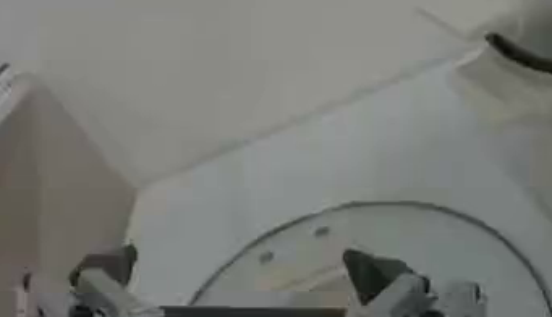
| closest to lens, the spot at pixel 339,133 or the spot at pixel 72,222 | spot at pixel 339,133 |
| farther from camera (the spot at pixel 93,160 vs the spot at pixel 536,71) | spot at pixel 93,160 |
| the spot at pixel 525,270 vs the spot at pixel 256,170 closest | spot at pixel 525,270 |
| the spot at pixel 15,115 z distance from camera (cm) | 67 |
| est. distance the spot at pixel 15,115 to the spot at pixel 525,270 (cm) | 60 |
